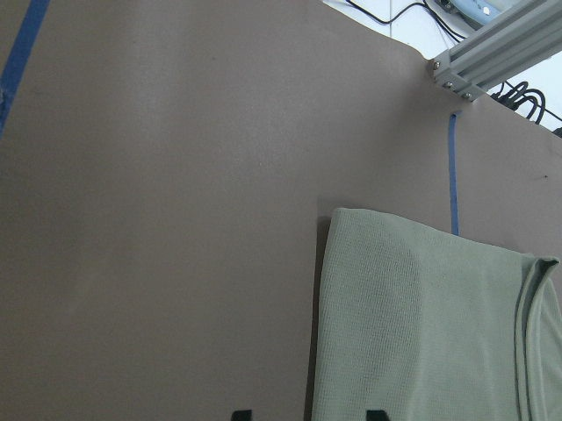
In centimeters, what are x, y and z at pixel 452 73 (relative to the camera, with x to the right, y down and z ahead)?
(18.5, -15.1, 44.0)

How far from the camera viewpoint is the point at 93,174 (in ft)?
0.84

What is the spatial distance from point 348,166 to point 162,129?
166mm

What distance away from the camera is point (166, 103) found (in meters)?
0.29

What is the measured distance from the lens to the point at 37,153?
0.800 ft

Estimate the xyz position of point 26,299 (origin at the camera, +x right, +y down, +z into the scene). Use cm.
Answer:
(-14.0, 4.8, 22.3)

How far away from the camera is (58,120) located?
25.4 centimetres

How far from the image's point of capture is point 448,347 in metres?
0.37

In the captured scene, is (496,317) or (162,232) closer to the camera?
(162,232)

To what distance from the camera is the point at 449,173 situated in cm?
43.7

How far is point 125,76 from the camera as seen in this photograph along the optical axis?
0.929 feet

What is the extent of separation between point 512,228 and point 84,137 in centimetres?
45.1

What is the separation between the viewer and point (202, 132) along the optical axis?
303mm

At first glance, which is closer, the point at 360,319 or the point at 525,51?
the point at 360,319

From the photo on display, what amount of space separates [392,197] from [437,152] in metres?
0.10

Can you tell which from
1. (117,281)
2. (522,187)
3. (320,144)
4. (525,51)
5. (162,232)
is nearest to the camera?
(117,281)

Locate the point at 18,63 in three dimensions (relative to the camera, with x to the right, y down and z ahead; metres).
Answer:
(-0.162, -0.092, 0.251)

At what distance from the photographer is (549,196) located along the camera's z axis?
531 mm

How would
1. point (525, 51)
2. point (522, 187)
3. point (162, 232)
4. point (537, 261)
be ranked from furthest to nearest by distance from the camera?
point (522, 187), point (537, 261), point (525, 51), point (162, 232)

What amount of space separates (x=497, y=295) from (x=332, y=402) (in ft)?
0.77

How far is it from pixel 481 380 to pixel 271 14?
388mm

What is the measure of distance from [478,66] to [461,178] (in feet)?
0.39

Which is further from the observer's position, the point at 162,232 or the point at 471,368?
the point at 471,368
